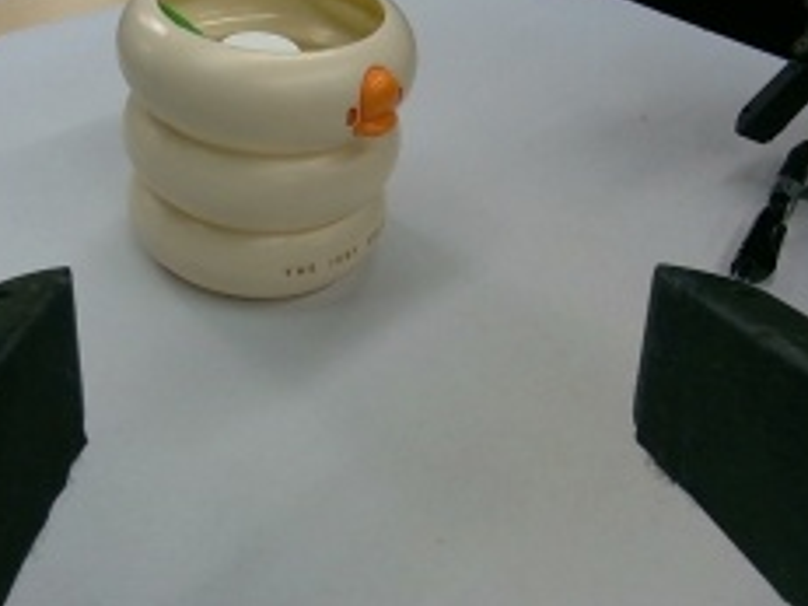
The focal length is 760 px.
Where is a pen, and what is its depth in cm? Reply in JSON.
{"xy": [757, 260], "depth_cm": 32.0}
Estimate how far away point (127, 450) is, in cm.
23.1
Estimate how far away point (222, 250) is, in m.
0.265
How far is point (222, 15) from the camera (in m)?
0.291
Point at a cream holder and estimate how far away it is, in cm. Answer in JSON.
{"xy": [260, 124], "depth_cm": 23.0}
